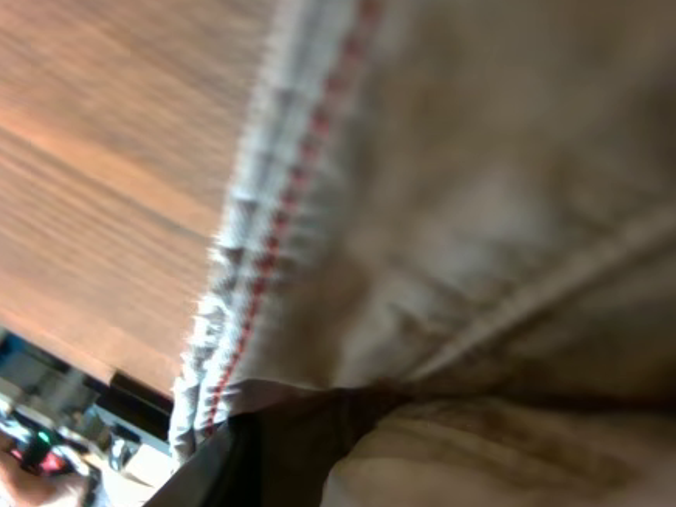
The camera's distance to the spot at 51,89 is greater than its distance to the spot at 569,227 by two centimetres.
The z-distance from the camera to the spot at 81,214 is twelve centimetres.
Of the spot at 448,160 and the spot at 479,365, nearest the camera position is the spot at 448,160.
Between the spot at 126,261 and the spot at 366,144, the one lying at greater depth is the spot at 126,261.
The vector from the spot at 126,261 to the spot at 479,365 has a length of nine centimetres.
